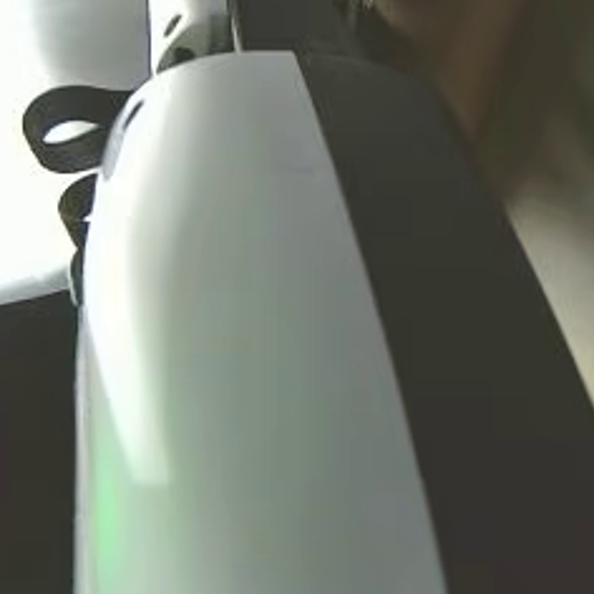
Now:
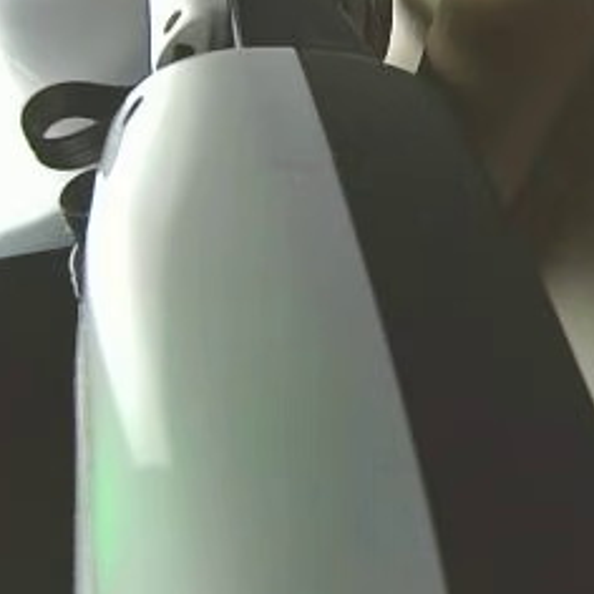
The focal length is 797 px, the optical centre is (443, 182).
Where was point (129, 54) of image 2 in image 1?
hidden
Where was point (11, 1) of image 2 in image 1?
[59, 42]
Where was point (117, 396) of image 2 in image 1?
on the gripper
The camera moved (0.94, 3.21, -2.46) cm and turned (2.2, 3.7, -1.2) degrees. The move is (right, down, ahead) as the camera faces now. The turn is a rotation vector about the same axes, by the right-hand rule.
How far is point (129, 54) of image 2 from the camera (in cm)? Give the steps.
In image 1: hidden, so can't triangulate
Depth ≈ 41.6 cm
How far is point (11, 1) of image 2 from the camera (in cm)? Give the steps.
In image 1: (59, 42)
Lens distortion: too large to triangulate
Depth ≈ 36.8 cm
